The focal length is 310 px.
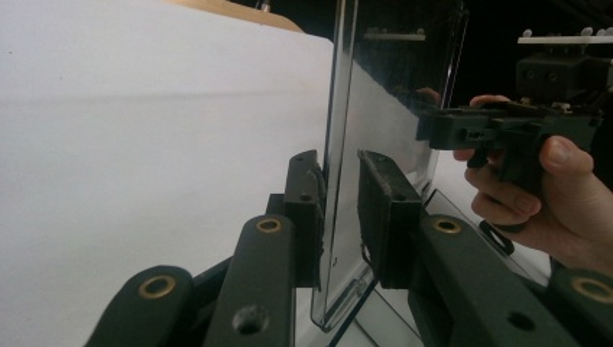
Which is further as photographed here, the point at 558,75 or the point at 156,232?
the point at 558,75

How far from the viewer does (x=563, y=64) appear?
0.732ft

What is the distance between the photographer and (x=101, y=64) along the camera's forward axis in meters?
0.208

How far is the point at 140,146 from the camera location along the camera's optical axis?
0.577 feet

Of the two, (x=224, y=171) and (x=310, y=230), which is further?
(x=224, y=171)

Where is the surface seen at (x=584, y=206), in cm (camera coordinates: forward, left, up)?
(24.0, -21.4, -2.5)

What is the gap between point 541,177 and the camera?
24.7cm

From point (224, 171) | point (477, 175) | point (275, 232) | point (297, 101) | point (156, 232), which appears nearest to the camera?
point (275, 232)

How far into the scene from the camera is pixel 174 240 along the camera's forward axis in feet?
0.483

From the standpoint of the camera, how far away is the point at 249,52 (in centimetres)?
35.7

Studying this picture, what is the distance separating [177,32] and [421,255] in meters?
0.312

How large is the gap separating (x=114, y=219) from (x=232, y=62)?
0.723ft

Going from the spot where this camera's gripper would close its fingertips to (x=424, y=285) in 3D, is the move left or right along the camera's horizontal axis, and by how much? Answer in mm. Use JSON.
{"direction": "right", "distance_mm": 18}

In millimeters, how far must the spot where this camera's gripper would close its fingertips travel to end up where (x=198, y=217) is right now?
87

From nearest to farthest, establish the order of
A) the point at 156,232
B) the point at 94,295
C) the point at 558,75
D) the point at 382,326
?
the point at 94,295, the point at 156,232, the point at 382,326, the point at 558,75

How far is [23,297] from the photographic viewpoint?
0.104m

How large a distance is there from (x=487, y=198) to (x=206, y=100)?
253 millimetres

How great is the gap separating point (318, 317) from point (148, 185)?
0.370 feet

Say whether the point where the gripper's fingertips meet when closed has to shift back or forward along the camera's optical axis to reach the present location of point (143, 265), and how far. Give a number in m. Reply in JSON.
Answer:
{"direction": "forward", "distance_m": 0.020}

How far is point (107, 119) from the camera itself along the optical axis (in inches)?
6.98

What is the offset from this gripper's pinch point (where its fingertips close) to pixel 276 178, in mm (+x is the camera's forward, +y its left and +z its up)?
(110, 31, -1)

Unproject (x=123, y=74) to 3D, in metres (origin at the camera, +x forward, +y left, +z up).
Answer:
(0.213, 0.125, 0.068)

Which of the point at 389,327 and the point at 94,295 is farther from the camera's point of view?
the point at 389,327

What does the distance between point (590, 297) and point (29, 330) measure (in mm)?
147

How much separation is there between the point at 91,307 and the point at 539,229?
1.042 ft

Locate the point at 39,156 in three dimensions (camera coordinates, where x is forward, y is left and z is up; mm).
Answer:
(140, 120, 8)

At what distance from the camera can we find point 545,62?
0.762 ft
